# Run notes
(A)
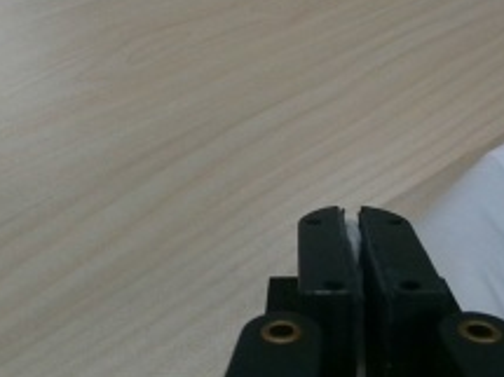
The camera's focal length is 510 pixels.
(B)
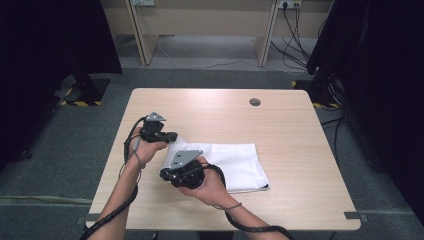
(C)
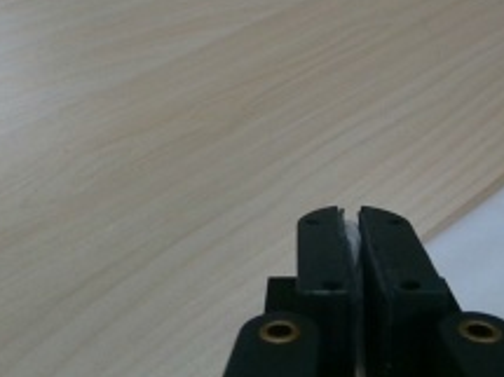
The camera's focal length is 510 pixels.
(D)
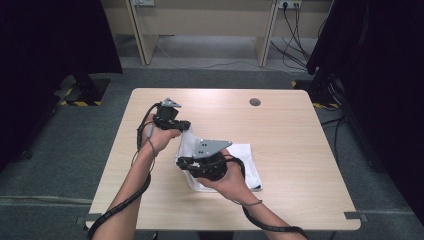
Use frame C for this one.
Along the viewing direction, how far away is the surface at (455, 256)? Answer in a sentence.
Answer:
The z-distance from the camera to the surface at (455, 256) is 23 centimetres.
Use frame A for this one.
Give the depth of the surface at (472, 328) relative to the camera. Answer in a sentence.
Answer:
Looking through the camera, the surface at (472, 328) is about 7 centimetres away.
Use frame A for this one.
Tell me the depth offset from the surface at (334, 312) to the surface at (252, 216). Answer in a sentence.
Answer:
Taking the surface at (334, 312) as the reference, the surface at (252, 216) is farther away by 14 centimetres.
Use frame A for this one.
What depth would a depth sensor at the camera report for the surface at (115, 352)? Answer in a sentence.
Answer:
The surface at (115, 352) appears at a camera distance of 18 centimetres.
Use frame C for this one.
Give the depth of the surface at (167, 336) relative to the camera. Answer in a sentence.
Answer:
Measured from the camera, the surface at (167, 336) is 23 centimetres away.
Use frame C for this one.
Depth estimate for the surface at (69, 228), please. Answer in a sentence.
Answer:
The camera is separated from the surface at (69, 228) by 26 centimetres.
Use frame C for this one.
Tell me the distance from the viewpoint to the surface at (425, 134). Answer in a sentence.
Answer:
The estimated depth of the surface at (425, 134) from the camera is 30 centimetres.
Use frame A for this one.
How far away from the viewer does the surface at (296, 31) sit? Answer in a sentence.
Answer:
The camera is separated from the surface at (296, 31) by 28 centimetres.
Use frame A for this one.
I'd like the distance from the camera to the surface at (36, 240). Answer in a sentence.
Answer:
The camera sees the surface at (36, 240) at a depth of 21 centimetres.
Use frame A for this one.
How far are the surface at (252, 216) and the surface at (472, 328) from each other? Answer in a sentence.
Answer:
The Euclidean distance from the surface at (252, 216) to the surface at (472, 328) measures 15 centimetres.
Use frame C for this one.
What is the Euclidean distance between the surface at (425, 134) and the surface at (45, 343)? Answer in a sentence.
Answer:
The distance separating the surface at (425, 134) and the surface at (45, 343) is roughly 23 centimetres.
